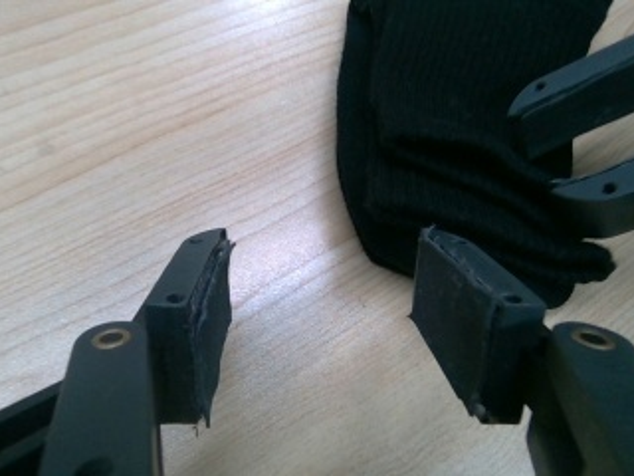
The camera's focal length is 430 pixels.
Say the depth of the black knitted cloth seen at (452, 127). It's 13.9 centimeters away.
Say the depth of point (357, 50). It's 17.1 centimeters away.
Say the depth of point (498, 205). It's 13.2 centimeters away.
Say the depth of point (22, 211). It's 12.7 centimeters away.
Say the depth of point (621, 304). It's 14.9 centimeters away.
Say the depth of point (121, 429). It's 4.7 centimeters away.
